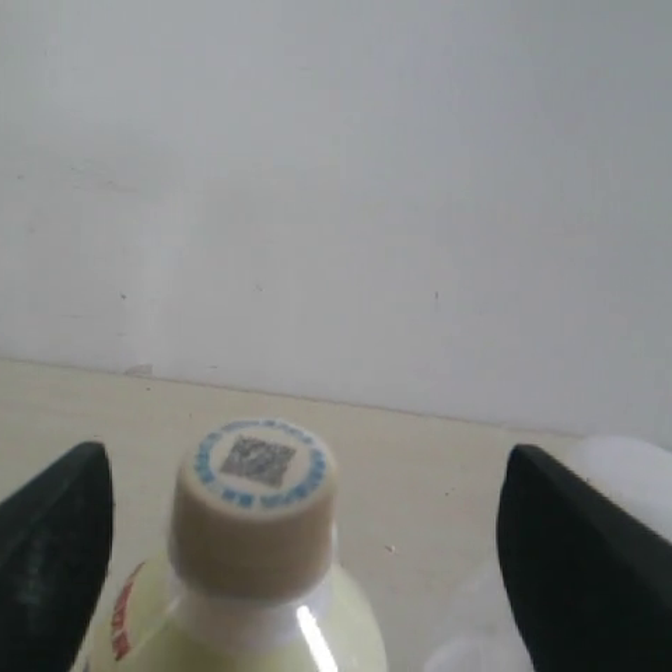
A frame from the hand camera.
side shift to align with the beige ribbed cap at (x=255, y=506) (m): left by 0.010
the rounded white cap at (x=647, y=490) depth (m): 0.149
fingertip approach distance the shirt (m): shirt not visible
